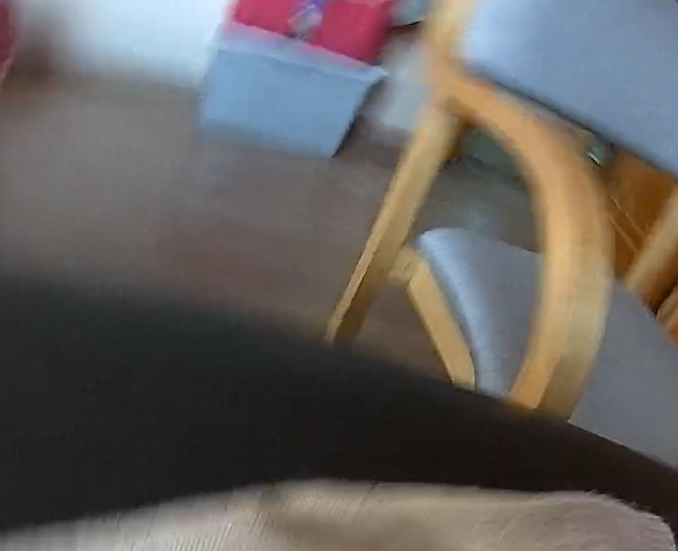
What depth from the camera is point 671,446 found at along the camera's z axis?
45.1 cm

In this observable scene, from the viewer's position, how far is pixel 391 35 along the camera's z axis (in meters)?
2.08

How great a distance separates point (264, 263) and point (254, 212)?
245 mm

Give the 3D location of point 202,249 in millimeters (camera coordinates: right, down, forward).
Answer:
(-328, -75, 1341)

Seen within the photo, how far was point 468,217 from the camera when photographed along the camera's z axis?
80.75 inches

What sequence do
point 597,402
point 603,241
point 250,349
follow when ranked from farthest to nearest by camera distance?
point 597,402 → point 603,241 → point 250,349

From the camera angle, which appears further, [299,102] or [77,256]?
[299,102]

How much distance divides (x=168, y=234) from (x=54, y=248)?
28.5 centimetres

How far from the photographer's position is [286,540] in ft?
0.56

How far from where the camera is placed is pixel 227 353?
0.823 feet

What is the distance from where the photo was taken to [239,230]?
4.782 ft

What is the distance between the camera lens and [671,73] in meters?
0.63

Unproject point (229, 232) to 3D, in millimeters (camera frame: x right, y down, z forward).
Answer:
(-279, -118, 1439)

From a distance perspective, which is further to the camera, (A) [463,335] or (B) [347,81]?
(B) [347,81]

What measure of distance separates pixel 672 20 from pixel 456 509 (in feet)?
2.32

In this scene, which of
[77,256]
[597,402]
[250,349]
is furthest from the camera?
[77,256]

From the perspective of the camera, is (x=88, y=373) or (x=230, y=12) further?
(x=230, y=12)

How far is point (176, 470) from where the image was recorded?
0.19 m

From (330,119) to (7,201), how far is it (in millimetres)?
1077

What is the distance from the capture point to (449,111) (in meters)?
0.61

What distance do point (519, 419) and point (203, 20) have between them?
219.3 centimetres

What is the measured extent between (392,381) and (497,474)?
6.8 centimetres

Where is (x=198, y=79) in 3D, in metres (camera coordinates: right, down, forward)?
(-0.588, -0.828, 2.191)
